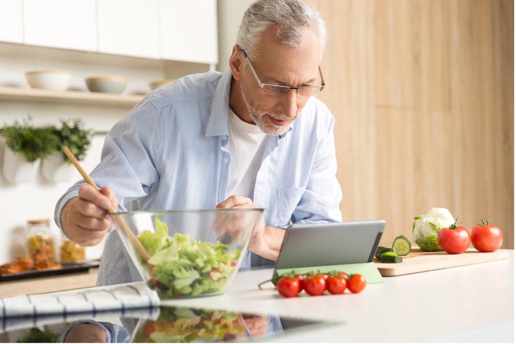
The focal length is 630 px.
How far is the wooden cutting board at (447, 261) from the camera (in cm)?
158.1
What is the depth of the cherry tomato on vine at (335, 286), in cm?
118.0
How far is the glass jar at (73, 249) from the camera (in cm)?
300.6
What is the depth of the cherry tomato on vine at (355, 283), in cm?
119.2
